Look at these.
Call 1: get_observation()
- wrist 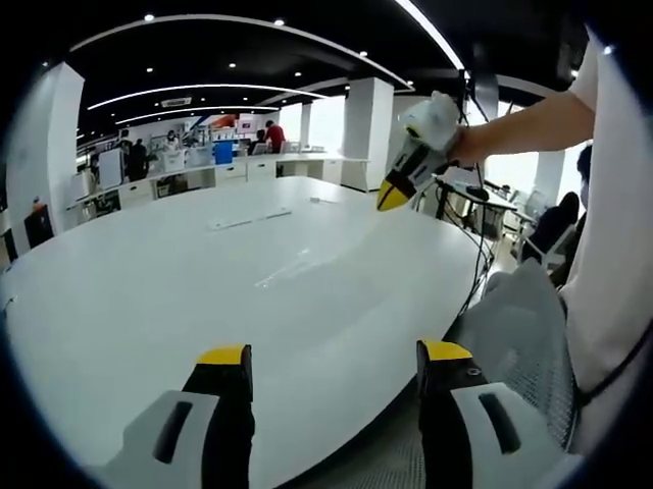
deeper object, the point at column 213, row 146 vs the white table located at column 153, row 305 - the point at column 213, row 146
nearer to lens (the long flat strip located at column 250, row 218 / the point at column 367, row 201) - the long flat strip located at column 250, row 218
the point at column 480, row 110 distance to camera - 54.6 centimetres
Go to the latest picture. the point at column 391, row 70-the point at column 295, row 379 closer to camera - the point at column 295, row 379
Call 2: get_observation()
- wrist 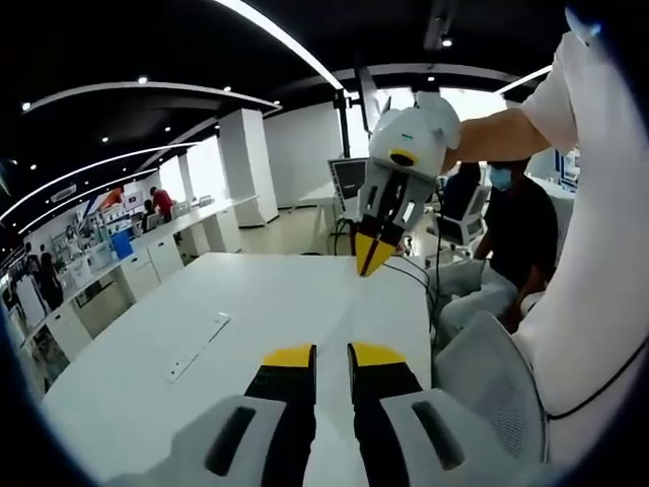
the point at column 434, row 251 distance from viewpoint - 228.6 centimetres
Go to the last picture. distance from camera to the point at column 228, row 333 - 53.6 centimetres
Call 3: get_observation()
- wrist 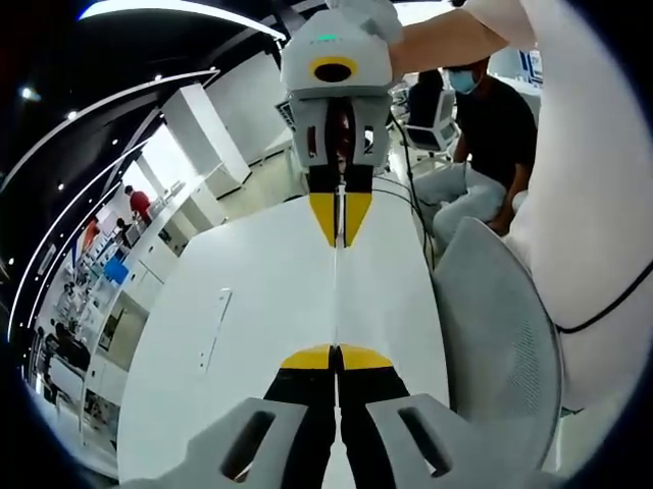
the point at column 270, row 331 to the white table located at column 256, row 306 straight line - 10.5 centimetres
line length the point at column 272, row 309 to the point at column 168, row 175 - 556.2 centimetres
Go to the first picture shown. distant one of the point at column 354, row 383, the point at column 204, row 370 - the point at column 354, row 383
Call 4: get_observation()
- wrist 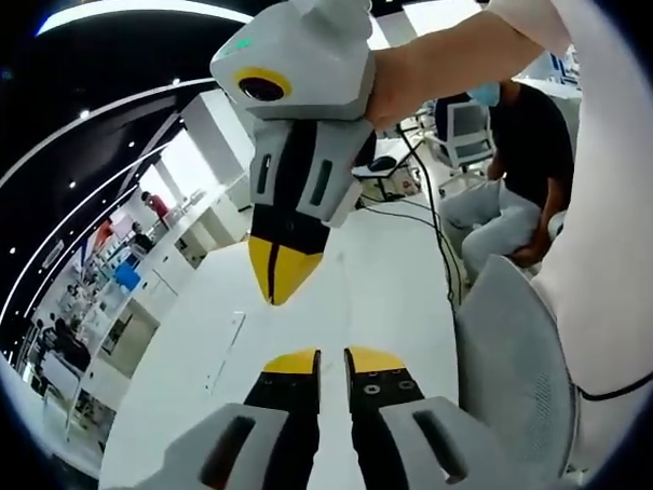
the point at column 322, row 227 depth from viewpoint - 14.3 centimetres
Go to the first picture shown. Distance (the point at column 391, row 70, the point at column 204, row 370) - 484.8 centimetres
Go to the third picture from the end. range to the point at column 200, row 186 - 487.3 centimetres
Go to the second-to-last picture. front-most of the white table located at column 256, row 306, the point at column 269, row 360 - the point at column 269, row 360
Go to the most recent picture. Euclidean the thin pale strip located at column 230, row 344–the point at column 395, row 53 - 71.9 centimetres
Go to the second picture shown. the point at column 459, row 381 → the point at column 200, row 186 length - 620.2 centimetres
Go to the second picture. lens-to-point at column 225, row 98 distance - 299.0 centimetres
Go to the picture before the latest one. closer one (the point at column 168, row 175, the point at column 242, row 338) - the point at column 242, row 338
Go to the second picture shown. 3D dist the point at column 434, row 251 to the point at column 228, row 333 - 231.4 centimetres
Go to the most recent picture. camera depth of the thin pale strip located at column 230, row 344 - 58.4 centimetres
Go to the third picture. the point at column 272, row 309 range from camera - 52.8 centimetres
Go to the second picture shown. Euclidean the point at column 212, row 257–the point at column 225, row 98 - 360.5 centimetres
